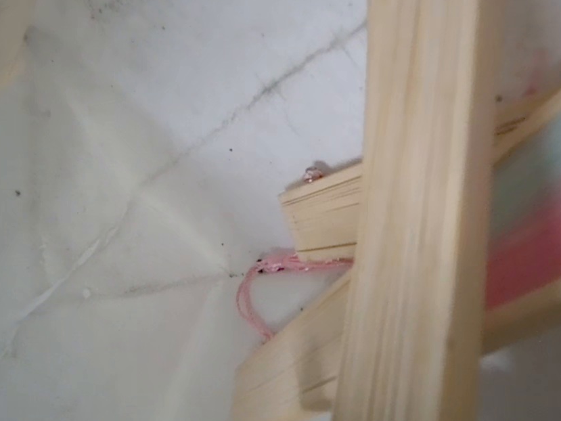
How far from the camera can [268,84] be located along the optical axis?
127 millimetres

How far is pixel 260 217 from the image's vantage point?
18.6 centimetres

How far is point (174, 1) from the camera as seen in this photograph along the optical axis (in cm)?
12.1

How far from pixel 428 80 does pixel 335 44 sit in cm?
3.8

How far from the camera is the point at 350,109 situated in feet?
0.390

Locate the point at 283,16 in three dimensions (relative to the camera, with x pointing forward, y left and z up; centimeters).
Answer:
(10.8, -0.1, 4.4)

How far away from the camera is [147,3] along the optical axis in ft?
0.414

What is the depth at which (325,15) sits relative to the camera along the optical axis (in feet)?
0.336

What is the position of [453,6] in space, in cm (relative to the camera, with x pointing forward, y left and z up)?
(6.9, -2.7, 3.0)

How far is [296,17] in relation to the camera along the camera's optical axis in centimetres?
10.7

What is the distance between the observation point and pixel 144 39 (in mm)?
138

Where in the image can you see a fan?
(414, 212)
